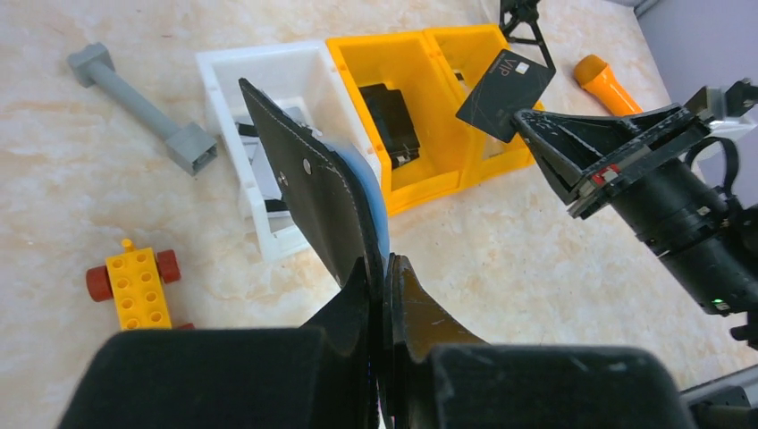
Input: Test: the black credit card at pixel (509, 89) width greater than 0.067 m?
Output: no
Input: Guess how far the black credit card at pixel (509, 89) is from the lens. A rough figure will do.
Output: 0.34 m
